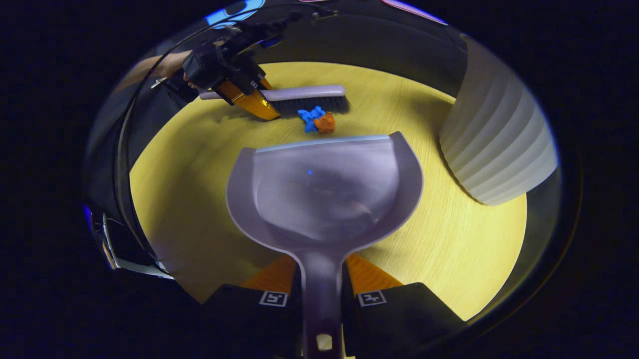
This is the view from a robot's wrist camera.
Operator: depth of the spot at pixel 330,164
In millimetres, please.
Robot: 181
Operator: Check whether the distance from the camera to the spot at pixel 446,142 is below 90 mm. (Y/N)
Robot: N
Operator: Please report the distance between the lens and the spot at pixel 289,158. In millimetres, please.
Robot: 189
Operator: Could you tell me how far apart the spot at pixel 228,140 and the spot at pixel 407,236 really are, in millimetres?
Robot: 325
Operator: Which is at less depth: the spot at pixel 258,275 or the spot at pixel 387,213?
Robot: spot at pixel 258,275
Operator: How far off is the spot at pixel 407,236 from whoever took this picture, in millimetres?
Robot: 152
